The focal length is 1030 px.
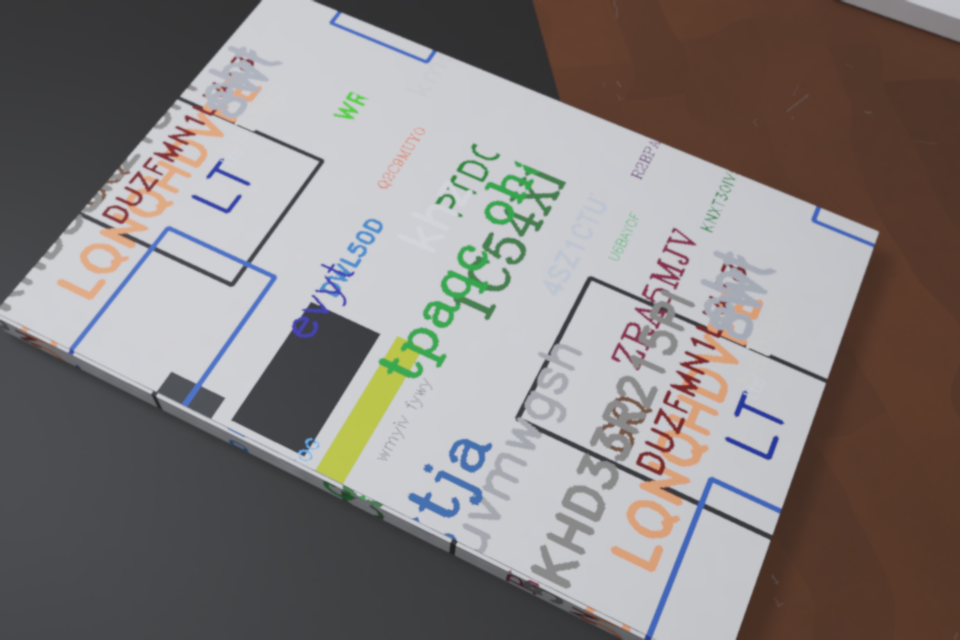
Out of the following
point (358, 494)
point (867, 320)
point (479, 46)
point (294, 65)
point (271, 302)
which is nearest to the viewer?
point (358, 494)

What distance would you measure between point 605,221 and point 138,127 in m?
0.170

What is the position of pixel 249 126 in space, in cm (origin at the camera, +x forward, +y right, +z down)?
(35.9, -8.0, -6.7)

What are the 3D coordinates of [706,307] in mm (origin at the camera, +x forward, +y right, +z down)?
(334, 73, -4)

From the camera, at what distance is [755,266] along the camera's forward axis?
343 mm

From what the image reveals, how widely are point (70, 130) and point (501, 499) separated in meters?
0.205

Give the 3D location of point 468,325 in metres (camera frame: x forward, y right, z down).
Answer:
(0.325, -0.004, 0.002)

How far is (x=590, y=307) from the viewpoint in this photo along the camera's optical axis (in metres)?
0.331

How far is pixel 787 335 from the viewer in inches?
13.01

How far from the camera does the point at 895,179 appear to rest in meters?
0.379

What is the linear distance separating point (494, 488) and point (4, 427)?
0.149 meters

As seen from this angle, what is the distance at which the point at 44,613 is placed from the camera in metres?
0.285

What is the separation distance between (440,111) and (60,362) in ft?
0.501

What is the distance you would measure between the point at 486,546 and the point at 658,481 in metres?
0.055

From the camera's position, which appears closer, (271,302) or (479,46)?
(271,302)

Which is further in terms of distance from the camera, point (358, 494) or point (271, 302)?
point (271, 302)

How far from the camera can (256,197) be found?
34.5 centimetres

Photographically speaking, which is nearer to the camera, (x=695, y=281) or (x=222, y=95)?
(x=695, y=281)

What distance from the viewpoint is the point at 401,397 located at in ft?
1.022

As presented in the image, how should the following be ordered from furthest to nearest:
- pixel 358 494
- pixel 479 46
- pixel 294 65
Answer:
pixel 479 46
pixel 294 65
pixel 358 494

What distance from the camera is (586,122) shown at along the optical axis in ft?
1.212

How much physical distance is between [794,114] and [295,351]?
0.210 m

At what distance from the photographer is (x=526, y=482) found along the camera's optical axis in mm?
301
